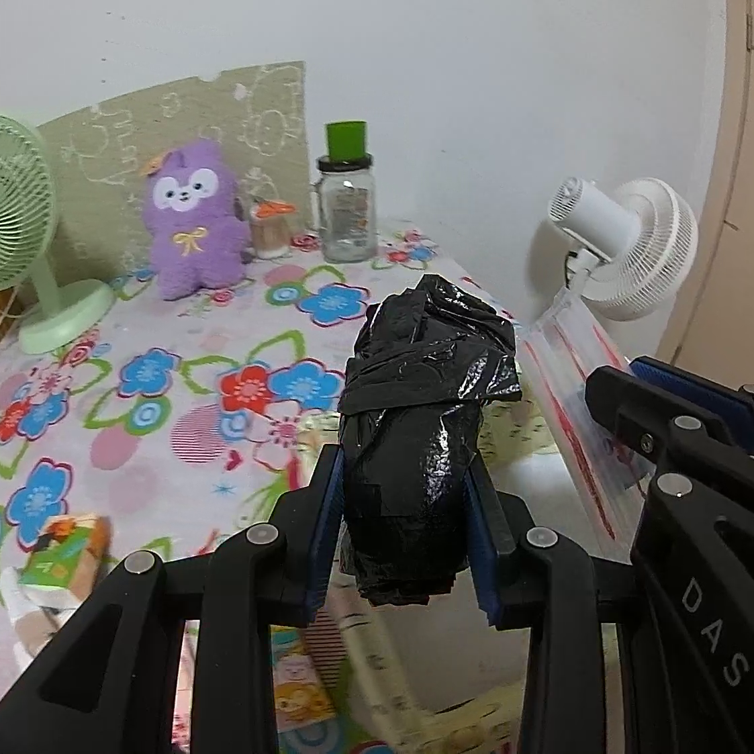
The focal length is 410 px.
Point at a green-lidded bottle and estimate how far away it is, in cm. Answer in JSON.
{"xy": [348, 204], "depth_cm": 50.7}
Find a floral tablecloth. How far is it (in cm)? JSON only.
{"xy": [178, 392], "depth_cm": 35.1}
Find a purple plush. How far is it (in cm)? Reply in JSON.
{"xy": [192, 224], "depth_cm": 46.5}
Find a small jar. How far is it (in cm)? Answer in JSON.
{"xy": [272, 231], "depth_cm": 55.3}
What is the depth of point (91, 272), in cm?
54.3
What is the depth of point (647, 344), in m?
1.180
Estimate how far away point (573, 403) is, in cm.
13.7
